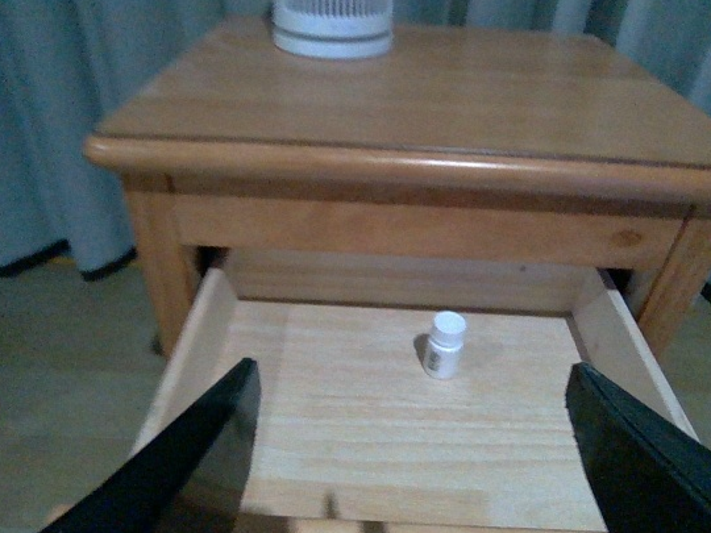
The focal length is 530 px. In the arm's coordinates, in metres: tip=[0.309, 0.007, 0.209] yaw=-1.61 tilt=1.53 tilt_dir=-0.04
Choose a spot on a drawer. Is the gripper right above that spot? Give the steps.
Drawer: at (210, 344)
Where the gripper would land: below the image
Gap right in the image ≈ -0.118 m
Gap up in the image ≈ 0.248 m
Image right, in the arm's axes = (cos(yaw), sin(yaw)) = (cos(-1.61), sin(-1.61)) = (-0.039, -0.999)
Image up, in the arm's axes = (-sin(yaw), cos(yaw)) = (0.999, -0.039)
Move = gap right × image right + gap up × image up = -0.118 × (-0.039, -0.999) + 0.248 × (0.999, -0.039) = (0.252, 0.108) m
Goal = tip + move = (0.309, 0.007) + (0.252, 0.108) = (0.561, 0.115) m
Length of the move = √(0.252² + 0.108²) = 0.274 m
Lined up (within 0.02 m)? 0.274 ≥ 0.02, so no
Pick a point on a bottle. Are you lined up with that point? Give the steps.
Bottle: at (444, 344)
Where the gripper would land: below the image
Gap right in the image ≈ 0.066 m
Gap up in the image ≈ 0.242 m
Image right, in the arm's axes = (cos(yaw), sin(yaw)) = (cos(-1.61), sin(-1.61)) = (-0.039, -0.999)
Image up, in the arm's axes = (-sin(yaw), cos(yaw)) = (0.999, -0.039)
Move = gap right × image right + gap up × image up = 0.066 × (-0.039, -0.999) + 0.242 × (0.999, -0.039) = (0.239, -0.075) m
Goal = tip + move = (0.309, 0.007) + (0.239, -0.075) = (0.548, -0.068) m
Length of the move = √(0.239² + (-0.075)²) = 0.250 m
Lined up (within 0.02 m)? 0.250 ≥ 0.02, so no
